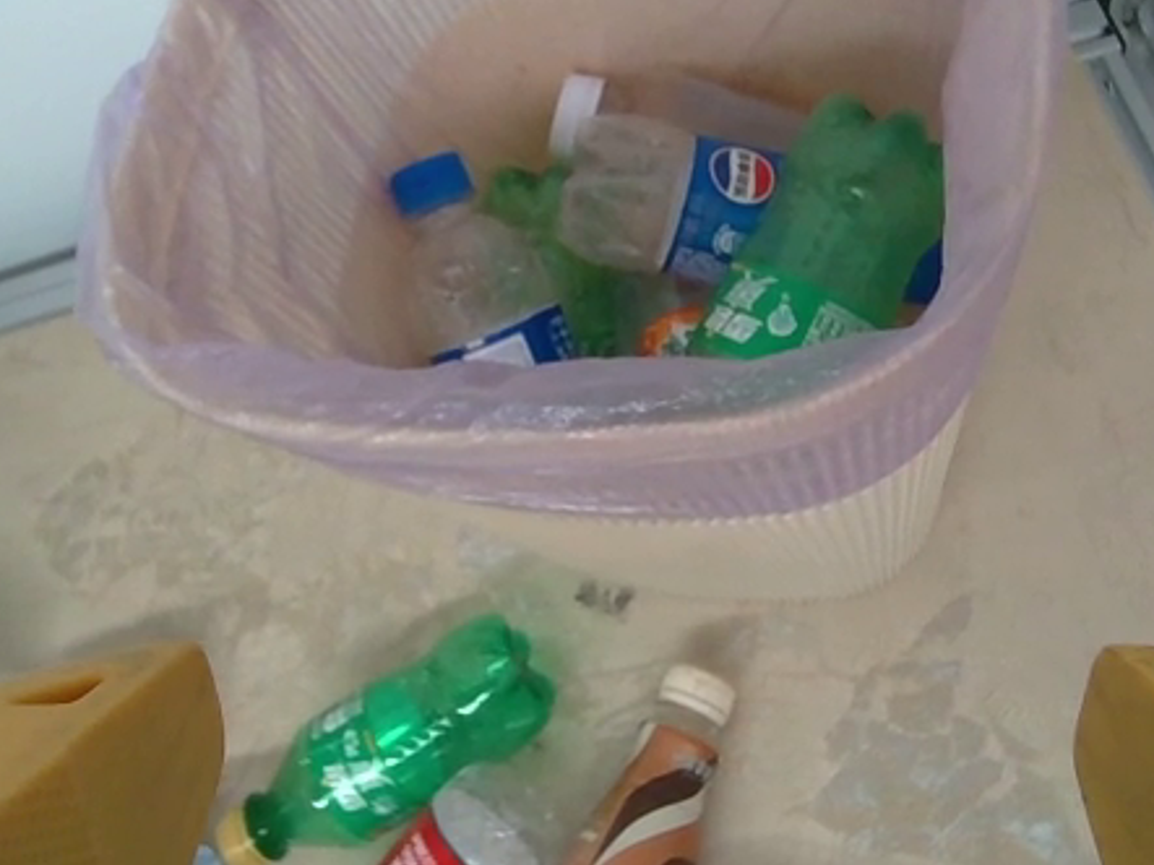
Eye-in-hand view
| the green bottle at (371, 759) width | 2 in |
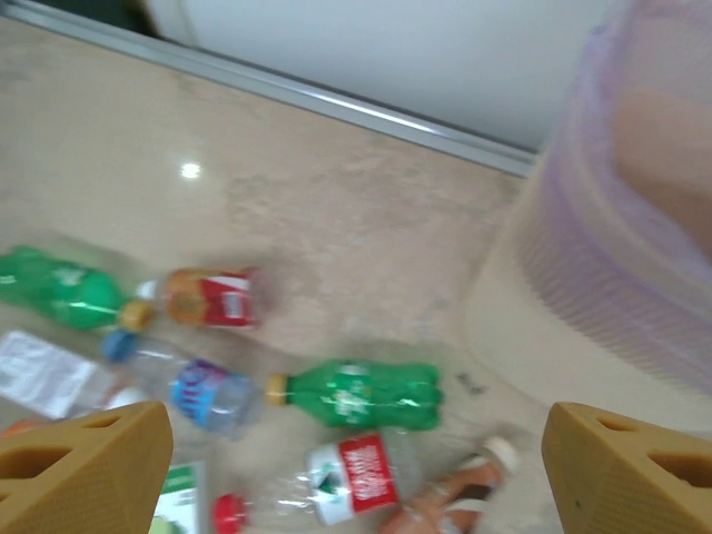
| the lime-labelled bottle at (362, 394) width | 2 in |
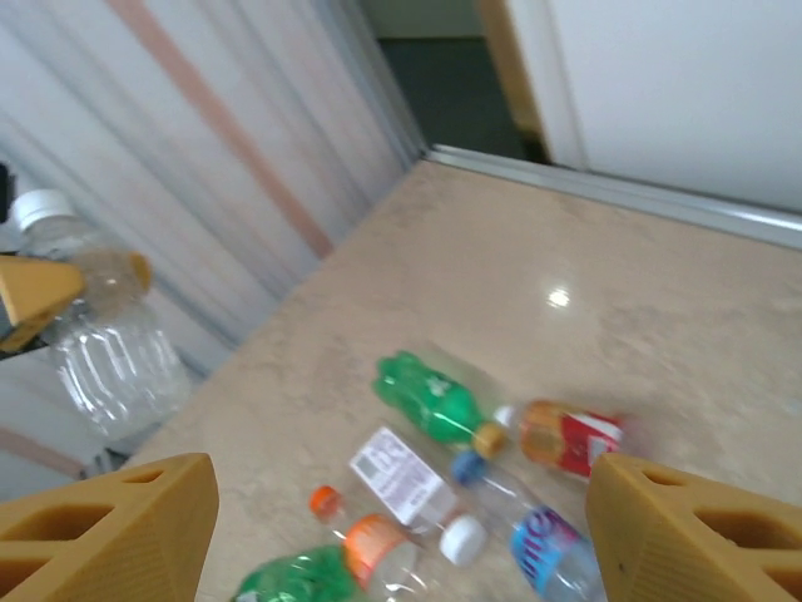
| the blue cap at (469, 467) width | 1 in |
